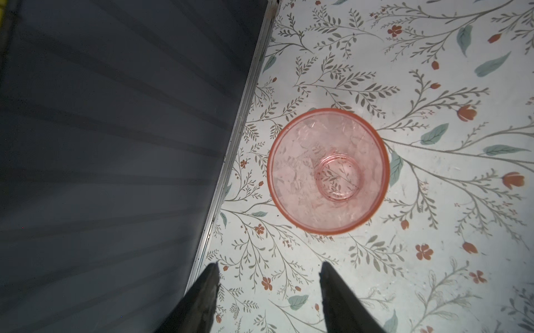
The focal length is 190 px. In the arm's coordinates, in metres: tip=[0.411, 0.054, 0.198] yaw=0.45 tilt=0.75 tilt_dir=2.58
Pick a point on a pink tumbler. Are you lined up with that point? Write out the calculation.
Pink tumbler: at (327, 171)
Where the gripper would land, going straight down: (324, 225)
Error right in the image: about 0.008 m
Error up in the image: about 0.069 m
Image right, in the arm's axes = (cos(yaw), sin(yaw)) = (cos(0.45), sin(0.45)) = (0.900, 0.435)
Image up, in the arm's axes = (-sin(yaw), cos(yaw)) = (-0.435, 0.900)
Move = error right * image right + error up * image up = 0.008 * (0.900, 0.435) + 0.069 * (-0.435, 0.900) = (-0.023, 0.066) m
Target = tip + move = (0.411, 0.054) + (-0.023, 0.066) = (0.388, 0.120) m
Length of the move = sqrt((-0.023)^2 + 0.066^2) = 0.070 m
Lined up (within 0.02 m)? 0.070 >= 0.02, so no
